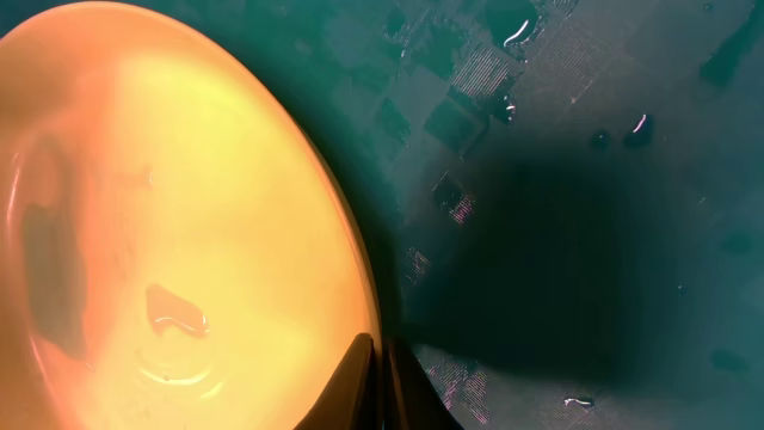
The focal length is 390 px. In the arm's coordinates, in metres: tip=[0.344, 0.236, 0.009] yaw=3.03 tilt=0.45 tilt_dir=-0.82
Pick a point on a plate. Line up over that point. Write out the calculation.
Plate: pixel (179, 215)
Spot straight below the gripper: (393, 335)
Error right in the picture ~ -0.072 m
Error up in the picture ~ 0.029 m
Picture right, in the arm's axes = (cos(yaw), sin(yaw)) = (cos(3.03), sin(3.03)) = (-0.994, 0.111)
Picture up, in the arm's axes = (-sin(yaw), cos(yaw)) = (-0.111, -0.994)
Move = error right * picture right + error up * picture up = -0.072 * (-0.994, 0.111) + 0.029 * (-0.111, -0.994) = (0.068, -0.037) m
Target = tip + move = (0.344, 0.236) + (0.068, -0.037) = (0.412, 0.199) m
Distance to move = sqrt(0.068**2 + (-0.037)**2) = 0.077 m
Lined up before moving (within 0.02 m)? 0.077 >= 0.02, so no
